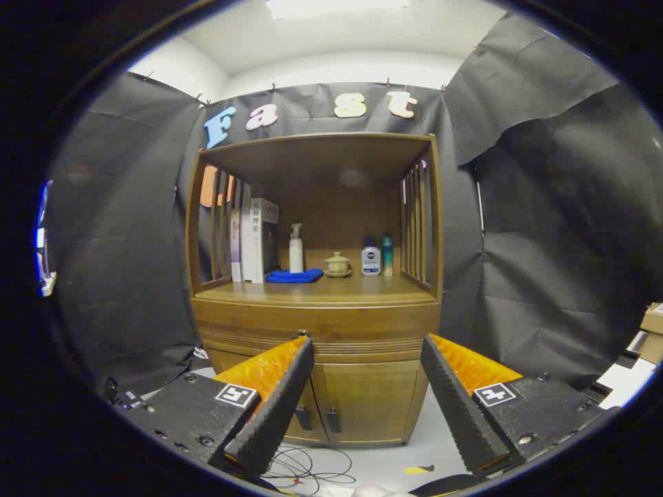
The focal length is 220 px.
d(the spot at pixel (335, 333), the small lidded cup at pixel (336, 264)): 31.2 cm
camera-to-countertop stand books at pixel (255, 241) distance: 61.0 cm
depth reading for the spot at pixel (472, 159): 87.5 cm
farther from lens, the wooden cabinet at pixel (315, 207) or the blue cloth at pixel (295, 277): the wooden cabinet
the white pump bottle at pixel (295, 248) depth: 72.3 cm
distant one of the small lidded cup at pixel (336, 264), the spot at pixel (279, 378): the small lidded cup at pixel (336, 264)
